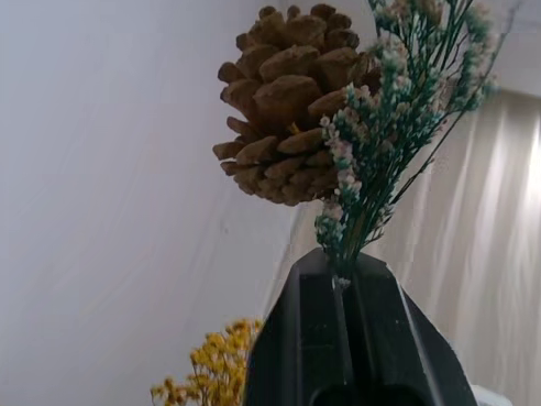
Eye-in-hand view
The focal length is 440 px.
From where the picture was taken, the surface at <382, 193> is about 3.2 inches away.
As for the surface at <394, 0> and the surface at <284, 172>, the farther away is the surface at <284, 172>.
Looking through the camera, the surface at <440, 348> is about 2.5 inches away.
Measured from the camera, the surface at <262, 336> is 2.7 inches away.
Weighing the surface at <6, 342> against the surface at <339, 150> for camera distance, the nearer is the surface at <339, 150>.
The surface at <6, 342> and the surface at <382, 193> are 38.4 inches apart.
